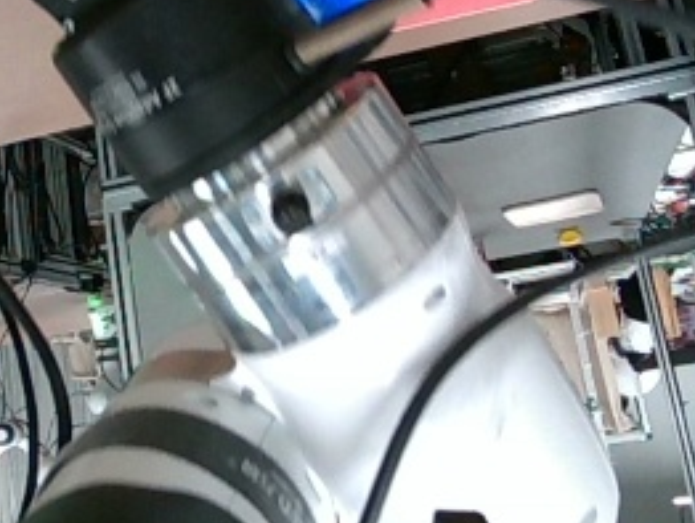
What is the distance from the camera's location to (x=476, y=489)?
363 millimetres

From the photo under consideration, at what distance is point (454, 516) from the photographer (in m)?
0.154

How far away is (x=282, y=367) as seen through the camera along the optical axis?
0.356m

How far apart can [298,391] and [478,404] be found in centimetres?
6.0

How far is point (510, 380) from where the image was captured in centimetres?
36.7

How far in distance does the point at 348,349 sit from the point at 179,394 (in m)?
0.075

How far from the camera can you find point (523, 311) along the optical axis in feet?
1.243

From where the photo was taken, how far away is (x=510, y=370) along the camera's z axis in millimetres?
368

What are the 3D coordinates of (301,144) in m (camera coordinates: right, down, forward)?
(-0.015, -0.038, 0.335)

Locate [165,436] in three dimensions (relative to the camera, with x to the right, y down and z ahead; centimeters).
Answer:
(-6.5, 6.2, 36.7)

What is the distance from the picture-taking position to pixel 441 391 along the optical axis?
356 mm

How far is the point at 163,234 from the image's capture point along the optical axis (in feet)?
1.158

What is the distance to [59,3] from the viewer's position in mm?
361

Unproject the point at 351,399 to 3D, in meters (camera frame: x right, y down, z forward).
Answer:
(0.000, 0.045, 0.356)
